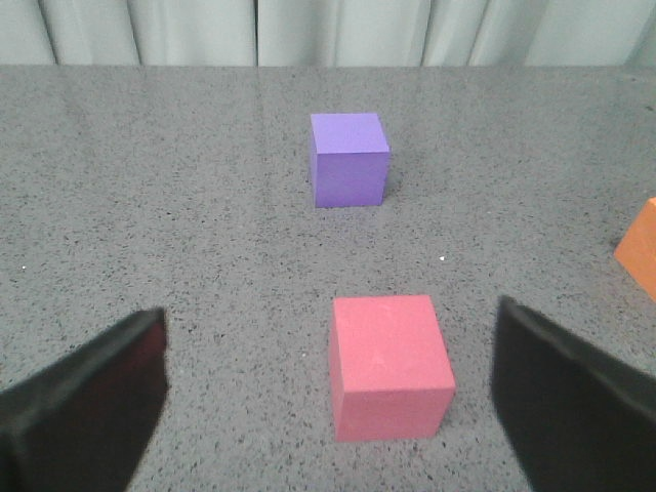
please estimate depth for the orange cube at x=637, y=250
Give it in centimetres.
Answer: 39.5
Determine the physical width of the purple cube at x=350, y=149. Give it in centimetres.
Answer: 6.5
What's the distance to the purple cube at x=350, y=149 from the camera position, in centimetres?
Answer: 41.2
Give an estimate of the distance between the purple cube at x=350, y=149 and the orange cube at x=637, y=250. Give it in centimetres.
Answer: 23.8
